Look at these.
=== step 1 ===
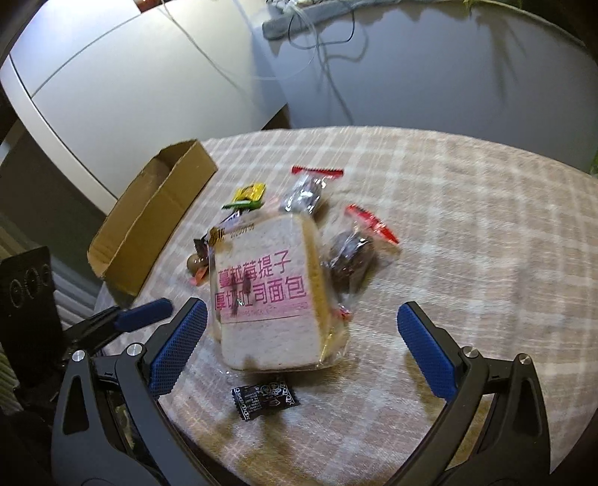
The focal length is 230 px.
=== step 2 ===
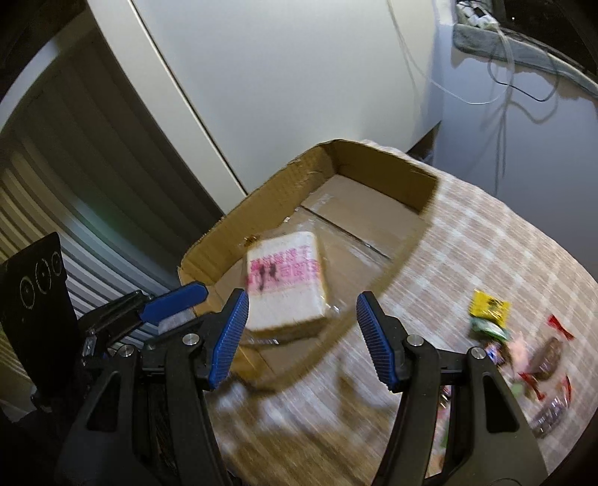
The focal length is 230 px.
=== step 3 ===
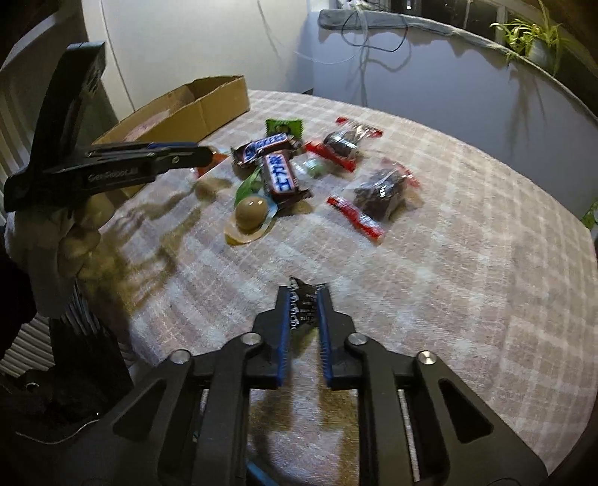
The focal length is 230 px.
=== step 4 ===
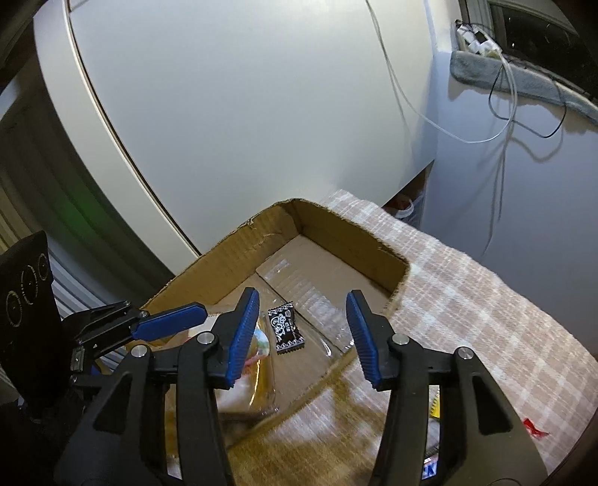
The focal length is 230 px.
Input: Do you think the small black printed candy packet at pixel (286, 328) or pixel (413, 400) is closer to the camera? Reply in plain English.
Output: The closer one is pixel (413, 400).
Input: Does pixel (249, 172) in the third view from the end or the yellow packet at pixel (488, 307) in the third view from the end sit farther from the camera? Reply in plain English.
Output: Pixel (249, 172) in the third view from the end is the more distant one.
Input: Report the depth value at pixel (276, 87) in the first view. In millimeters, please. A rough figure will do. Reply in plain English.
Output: Looks like 678 millimetres.
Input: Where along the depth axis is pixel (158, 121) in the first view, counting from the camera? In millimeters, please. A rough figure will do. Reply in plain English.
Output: The camera is 398 millimetres from pixel (158, 121) in the first view.
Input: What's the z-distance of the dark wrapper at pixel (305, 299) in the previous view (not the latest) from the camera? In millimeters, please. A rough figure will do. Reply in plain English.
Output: Around 124 millimetres.
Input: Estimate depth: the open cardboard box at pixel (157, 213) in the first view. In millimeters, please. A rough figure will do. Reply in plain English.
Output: Looks like 272 millimetres.
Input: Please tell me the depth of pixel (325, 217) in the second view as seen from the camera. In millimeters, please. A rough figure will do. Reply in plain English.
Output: Approximately 283 millimetres.
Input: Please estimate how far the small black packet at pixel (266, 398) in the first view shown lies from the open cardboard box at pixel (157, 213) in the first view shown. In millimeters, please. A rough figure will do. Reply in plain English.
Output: Estimated: 265 millimetres.
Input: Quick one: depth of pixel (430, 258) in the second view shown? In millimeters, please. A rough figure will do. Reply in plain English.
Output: It's 216 millimetres away.
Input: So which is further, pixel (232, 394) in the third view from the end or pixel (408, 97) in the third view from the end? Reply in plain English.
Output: It would be pixel (408, 97) in the third view from the end.
